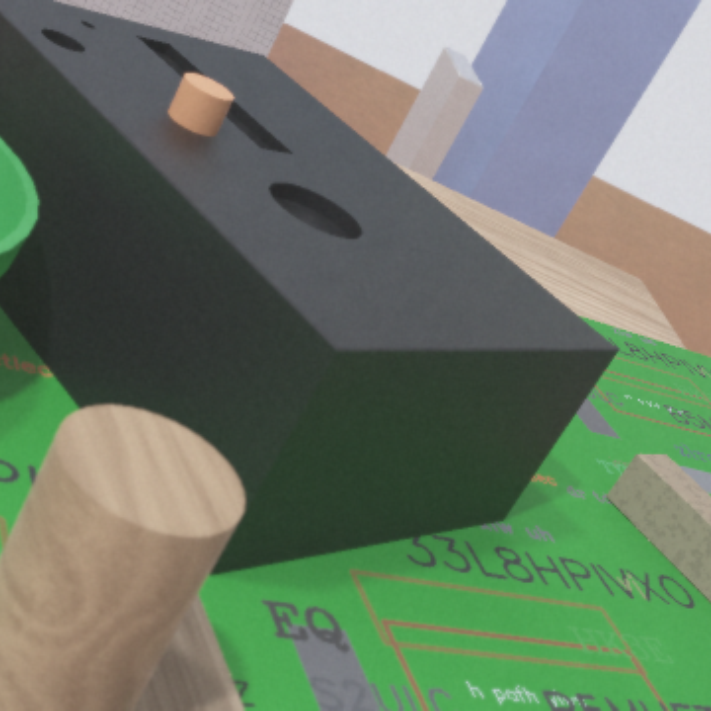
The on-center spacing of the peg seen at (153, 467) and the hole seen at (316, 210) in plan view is 146 millimetres.
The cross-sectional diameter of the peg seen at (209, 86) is 15 millimetres.
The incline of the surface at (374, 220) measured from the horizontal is 0°.
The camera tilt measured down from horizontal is 23°.
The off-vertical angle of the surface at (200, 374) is 0°.
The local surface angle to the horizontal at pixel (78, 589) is 90°.
